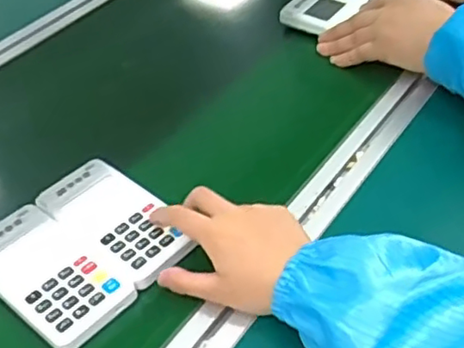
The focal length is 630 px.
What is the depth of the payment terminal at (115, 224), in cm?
51.6
